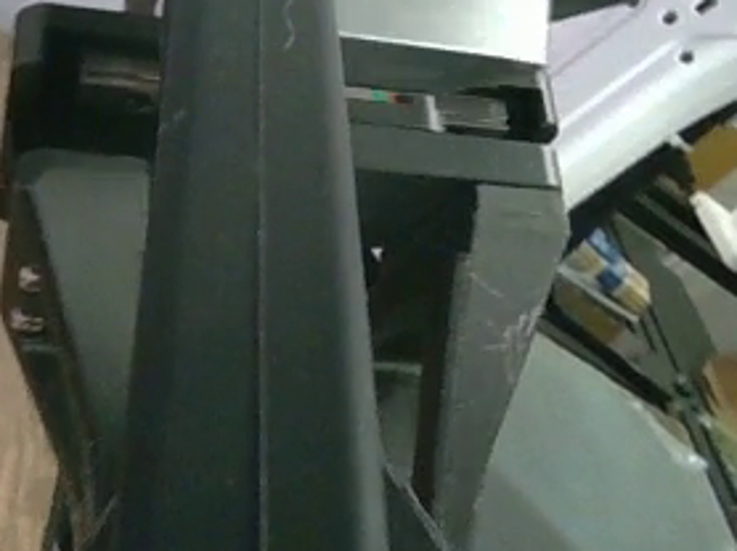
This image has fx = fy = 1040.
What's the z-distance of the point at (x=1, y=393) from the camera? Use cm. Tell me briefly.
The point at (x=1, y=393) sits about 47.6 cm away.

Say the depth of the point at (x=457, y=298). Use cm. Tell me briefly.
I'd estimate 18.0 cm.

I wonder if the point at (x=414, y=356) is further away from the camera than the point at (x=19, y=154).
yes

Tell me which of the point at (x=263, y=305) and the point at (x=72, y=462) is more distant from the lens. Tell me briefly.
Looks like the point at (x=72, y=462).

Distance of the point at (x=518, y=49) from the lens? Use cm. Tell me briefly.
It's 12.8 cm away.

